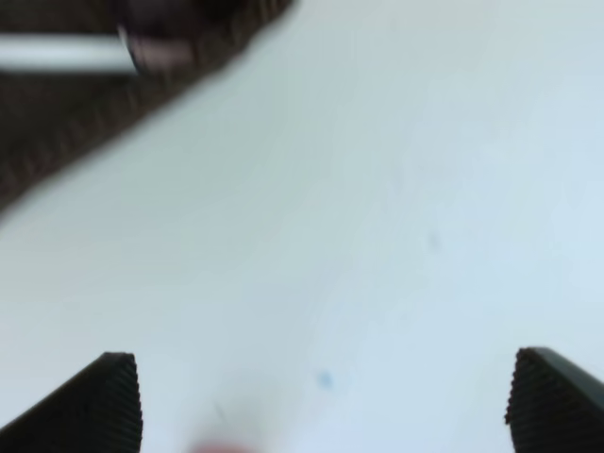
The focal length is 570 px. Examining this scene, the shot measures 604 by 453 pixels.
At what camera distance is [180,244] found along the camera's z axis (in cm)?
37.7

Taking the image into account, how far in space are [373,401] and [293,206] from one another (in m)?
0.14

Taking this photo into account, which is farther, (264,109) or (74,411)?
(264,109)

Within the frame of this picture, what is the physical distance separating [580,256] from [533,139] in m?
0.09

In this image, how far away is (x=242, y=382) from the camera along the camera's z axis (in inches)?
15.06

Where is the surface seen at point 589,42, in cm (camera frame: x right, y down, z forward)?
(19.3, -12.8, 39.5)

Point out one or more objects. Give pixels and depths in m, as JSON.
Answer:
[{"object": "dark basket", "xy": [57, 131], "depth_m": 0.365}, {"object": "white marker", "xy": [61, 54], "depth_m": 0.359}]

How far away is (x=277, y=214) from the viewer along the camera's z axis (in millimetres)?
382

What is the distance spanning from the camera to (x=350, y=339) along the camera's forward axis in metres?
0.39

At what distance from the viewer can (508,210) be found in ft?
1.29

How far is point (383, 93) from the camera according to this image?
38.6 cm

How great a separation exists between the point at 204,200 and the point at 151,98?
0.07 m

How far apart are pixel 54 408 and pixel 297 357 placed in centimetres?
29.8

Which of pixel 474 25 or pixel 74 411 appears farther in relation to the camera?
pixel 474 25

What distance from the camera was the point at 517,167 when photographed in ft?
1.29

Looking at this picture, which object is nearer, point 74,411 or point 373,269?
point 74,411

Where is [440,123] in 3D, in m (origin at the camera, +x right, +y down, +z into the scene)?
(0.091, -0.072, 0.389)

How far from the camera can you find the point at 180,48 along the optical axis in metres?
0.34
